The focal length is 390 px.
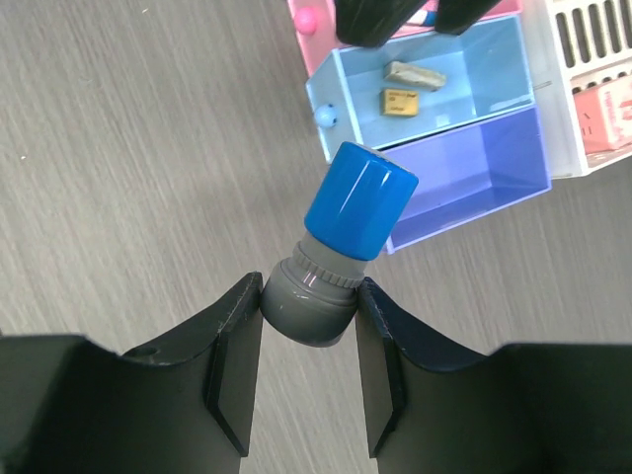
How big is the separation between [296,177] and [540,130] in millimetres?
210

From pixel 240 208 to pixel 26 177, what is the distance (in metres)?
0.157

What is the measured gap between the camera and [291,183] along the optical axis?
338 millimetres

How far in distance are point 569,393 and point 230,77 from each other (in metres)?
0.333

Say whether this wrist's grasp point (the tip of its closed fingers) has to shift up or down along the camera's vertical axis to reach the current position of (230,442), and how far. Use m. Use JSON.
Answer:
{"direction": "down", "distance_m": 0.031}

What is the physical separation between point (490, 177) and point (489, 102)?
7.4cm

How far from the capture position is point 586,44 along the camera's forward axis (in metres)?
0.420

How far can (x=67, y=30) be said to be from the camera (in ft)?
0.926

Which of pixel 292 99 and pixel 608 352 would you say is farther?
pixel 292 99

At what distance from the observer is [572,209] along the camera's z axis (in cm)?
43.3

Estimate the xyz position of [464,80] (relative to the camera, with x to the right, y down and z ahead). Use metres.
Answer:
(0.144, -0.153, 0.377)

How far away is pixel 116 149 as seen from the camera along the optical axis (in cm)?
29.6

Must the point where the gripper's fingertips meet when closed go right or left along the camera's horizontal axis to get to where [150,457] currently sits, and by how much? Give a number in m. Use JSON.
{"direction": "left", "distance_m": 0.021}

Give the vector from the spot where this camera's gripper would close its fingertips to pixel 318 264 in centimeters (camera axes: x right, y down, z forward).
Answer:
(0.3, -0.9, -2.9)

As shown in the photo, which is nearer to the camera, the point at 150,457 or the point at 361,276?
the point at 150,457

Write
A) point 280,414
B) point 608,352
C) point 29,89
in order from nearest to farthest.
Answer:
point 608,352 < point 29,89 < point 280,414

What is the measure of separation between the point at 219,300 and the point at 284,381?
262 millimetres

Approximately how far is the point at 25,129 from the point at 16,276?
0.107 metres

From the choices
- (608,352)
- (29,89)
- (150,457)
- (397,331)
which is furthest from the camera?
(29,89)

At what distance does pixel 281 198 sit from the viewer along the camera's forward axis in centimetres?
33.6

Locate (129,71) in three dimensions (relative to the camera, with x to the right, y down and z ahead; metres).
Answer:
(-0.145, -0.127, 0.296)

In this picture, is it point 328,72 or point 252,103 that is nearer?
point 328,72

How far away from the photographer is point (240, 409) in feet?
0.329

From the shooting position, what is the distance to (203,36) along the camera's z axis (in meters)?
0.310

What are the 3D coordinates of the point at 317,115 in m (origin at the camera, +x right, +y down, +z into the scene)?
(0.000, -0.098, 0.312)

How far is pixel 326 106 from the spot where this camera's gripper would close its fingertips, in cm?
19.4

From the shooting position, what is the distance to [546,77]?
1.048 ft
